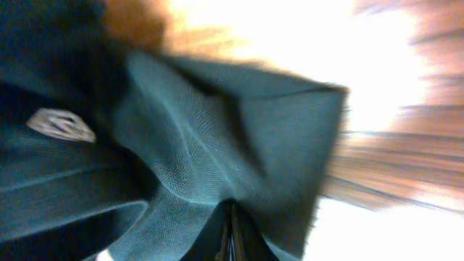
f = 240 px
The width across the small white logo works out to 16 millimetres.
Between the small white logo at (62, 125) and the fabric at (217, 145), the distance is 83 millimetres.
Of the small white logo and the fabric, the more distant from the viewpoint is the small white logo.
